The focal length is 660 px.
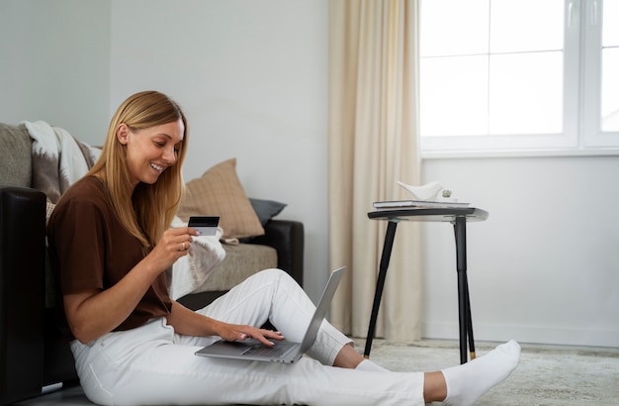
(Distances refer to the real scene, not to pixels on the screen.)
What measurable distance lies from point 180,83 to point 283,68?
24.1 inches

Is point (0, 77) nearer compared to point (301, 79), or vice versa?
point (0, 77)

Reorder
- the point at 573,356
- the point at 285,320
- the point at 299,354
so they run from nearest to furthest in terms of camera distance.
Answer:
the point at 299,354
the point at 285,320
the point at 573,356

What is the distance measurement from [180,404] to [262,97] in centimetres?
232

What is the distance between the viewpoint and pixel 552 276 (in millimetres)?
3115

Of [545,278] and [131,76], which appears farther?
[131,76]

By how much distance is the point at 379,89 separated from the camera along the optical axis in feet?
10.7

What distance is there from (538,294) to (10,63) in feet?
8.73

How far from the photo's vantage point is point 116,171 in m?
1.54

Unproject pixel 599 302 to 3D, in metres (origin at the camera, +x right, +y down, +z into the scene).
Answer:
(1.34, 0.46, 3.05)

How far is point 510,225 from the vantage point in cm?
317

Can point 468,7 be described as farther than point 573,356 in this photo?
Yes

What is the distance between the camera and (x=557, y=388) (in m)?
2.07

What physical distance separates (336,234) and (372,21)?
1.07m

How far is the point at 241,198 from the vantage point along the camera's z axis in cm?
314

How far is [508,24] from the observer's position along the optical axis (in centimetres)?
326

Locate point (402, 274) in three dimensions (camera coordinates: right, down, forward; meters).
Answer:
(0.45, 0.35, 3.18)

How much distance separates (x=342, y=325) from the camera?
3.26 m

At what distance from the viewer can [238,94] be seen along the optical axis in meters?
3.60

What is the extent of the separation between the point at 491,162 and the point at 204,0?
1804 mm

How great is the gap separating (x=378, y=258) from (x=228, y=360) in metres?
1.85

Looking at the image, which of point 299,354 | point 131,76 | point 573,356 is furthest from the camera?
point 131,76

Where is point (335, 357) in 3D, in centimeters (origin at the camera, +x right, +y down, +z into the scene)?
(7, 39, 166)
